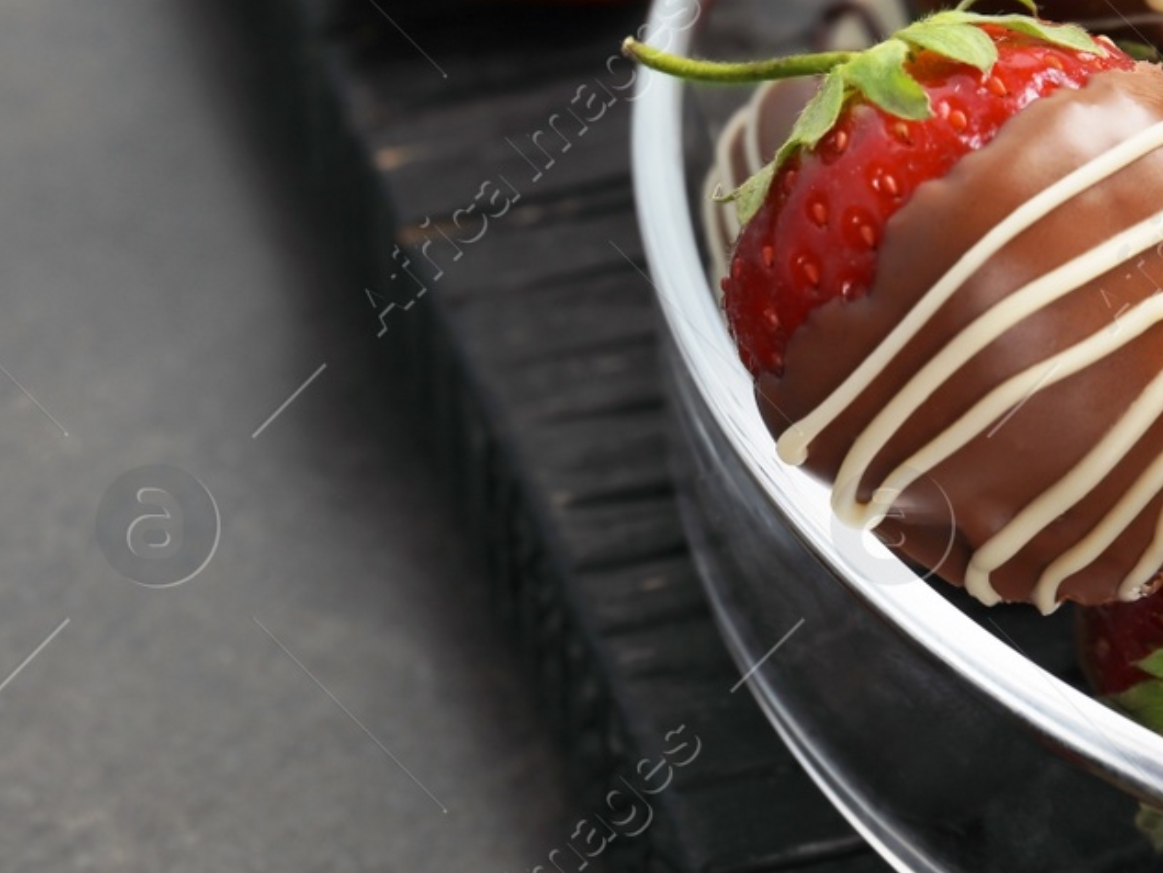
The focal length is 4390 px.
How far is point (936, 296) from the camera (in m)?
0.283
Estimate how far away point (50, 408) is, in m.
0.377
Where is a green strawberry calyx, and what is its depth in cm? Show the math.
Location: (868, 70)
Edges: (632, 59), (1079, 30)
Size in the image = √((1079 - 632)² + (59 - 30)²) = 448 px
Actual size ≈ 2.9 cm
Distance from the camera = focal length × actual size / size in the image = 4390 × 2.9 / 448 = 28.4 cm
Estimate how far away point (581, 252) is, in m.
0.367
